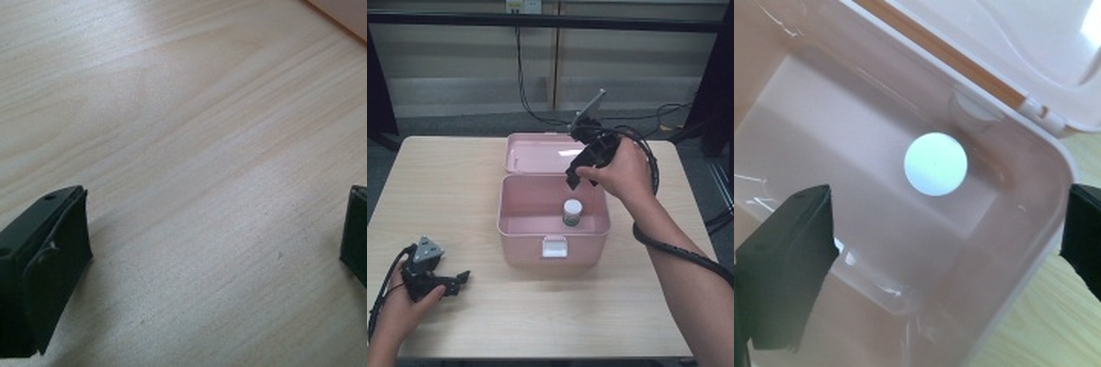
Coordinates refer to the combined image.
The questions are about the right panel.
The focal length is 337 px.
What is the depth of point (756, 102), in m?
0.272
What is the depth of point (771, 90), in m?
0.272
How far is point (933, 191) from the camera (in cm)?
21.1
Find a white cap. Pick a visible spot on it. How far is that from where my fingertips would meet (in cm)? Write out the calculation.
Where the fingertips would meet: at (944, 204), depth: about 11.2 cm
White cap: at (936, 164), depth: about 21.0 cm
Forward = object depth - fingertip depth = 21.0 - 11.2 = 9.8 cm
Right of the fingertips: about 0.3 cm
Down from the fingertips: about -1.9 cm
Straight-line distance = sqrt(forward^2 + right^2 + down^2) = sqrt(9.8^2 + 0.3^2 + (-1.9)^2) = 10.0 cm
